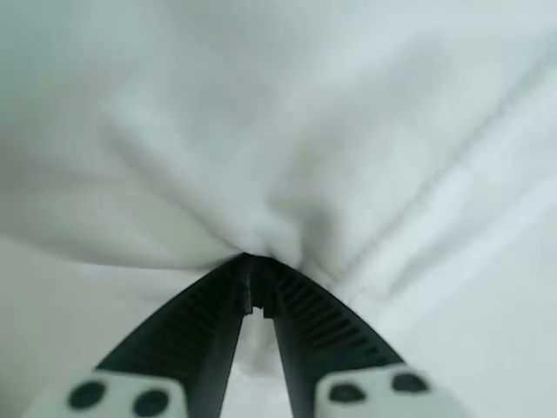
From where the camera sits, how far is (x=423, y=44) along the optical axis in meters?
0.098

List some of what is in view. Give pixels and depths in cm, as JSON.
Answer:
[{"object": "white shirt", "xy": [262, 147], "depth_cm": 11.0}]

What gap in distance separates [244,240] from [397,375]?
59mm

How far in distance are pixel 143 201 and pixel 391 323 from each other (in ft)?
0.289

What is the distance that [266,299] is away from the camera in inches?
4.73

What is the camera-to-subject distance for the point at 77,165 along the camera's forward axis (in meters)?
0.110

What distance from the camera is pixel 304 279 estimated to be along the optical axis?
115 millimetres

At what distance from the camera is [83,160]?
110 mm

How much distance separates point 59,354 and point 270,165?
101 mm

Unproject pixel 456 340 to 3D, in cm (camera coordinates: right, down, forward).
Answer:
(5.7, 4.4, 13.2)

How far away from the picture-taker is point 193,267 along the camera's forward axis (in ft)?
0.408

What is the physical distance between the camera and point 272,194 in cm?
11.6

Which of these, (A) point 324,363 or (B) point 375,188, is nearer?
(A) point 324,363

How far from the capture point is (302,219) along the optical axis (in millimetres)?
119

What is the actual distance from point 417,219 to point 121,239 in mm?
88

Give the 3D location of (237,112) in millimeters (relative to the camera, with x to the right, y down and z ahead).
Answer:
(-13, -26, 106)

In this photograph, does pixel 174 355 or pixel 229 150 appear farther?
pixel 229 150

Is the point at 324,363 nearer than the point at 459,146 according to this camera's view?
Yes
